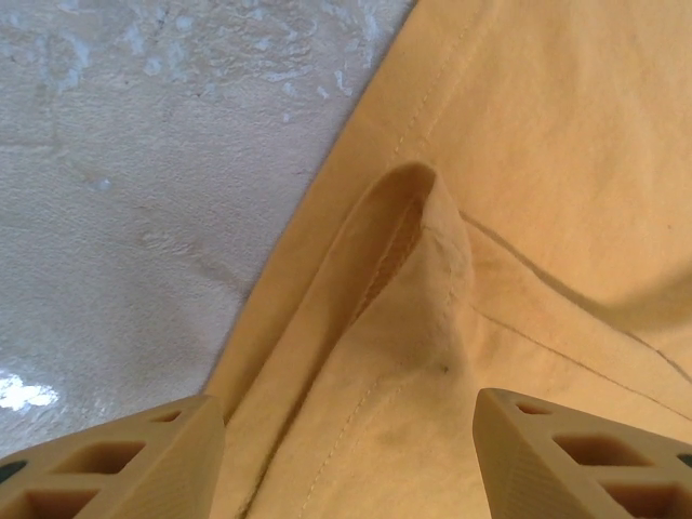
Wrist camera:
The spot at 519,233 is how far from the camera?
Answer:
137 millimetres
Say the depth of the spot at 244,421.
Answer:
113 millimetres
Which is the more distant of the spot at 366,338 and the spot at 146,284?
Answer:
The spot at 366,338
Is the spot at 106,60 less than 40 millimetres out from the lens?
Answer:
Nope
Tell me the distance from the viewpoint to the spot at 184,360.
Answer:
106 millimetres
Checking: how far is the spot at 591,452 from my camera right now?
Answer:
72 millimetres
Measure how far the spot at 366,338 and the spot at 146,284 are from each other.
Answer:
61 millimetres
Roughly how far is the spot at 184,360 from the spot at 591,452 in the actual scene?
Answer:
90 millimetres
